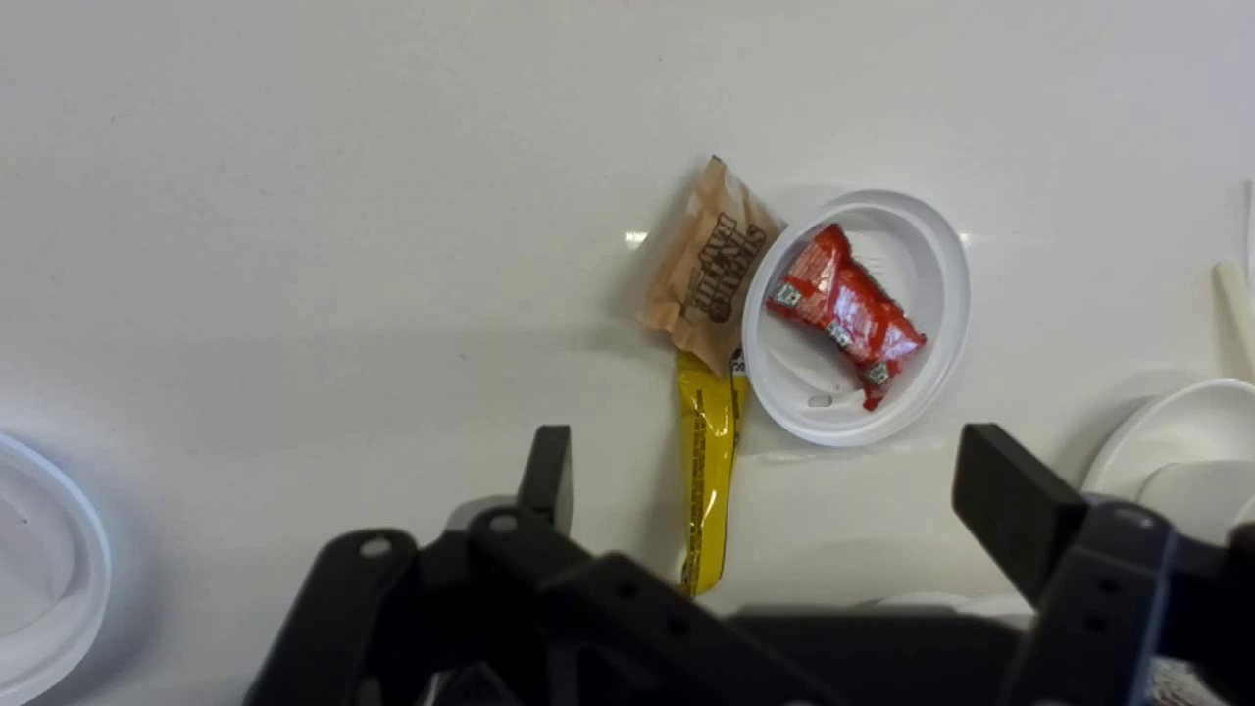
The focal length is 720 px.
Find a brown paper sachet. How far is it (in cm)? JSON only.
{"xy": [729, 226], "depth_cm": 23.9}
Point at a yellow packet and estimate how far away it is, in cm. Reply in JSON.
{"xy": [712, 395], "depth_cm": 24.8}
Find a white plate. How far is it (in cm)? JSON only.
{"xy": [908, 246], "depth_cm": 25.9}
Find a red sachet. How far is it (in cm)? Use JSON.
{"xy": [826, 295], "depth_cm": 24.4}
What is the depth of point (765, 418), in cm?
26.8
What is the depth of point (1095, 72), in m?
0.274
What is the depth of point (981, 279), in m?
0.283
